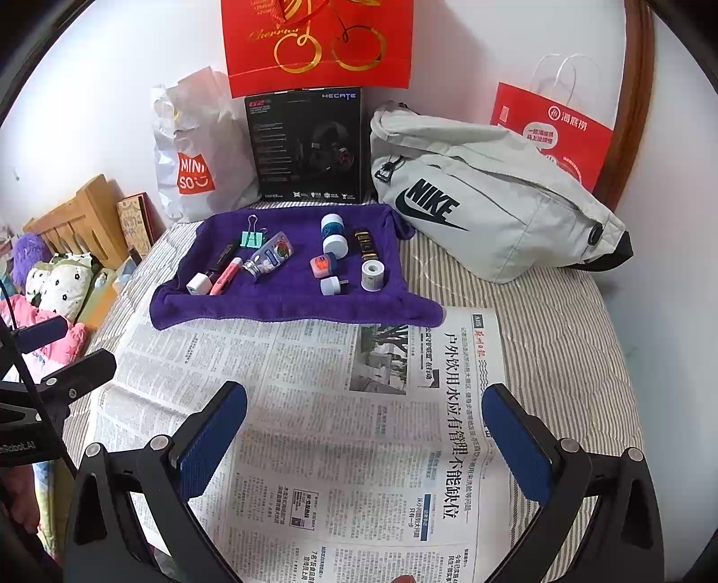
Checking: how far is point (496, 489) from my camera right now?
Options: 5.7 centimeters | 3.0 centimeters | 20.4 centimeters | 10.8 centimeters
20.4 centimeters
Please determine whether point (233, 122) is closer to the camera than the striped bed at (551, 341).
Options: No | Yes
No
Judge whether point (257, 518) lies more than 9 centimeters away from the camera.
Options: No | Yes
Yes
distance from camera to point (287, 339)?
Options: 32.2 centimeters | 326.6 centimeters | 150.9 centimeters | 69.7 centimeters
32.2 centimeters
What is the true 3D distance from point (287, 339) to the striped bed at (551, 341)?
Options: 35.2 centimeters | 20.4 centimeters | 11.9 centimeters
35.2 centimeters
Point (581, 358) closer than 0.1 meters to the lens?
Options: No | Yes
No
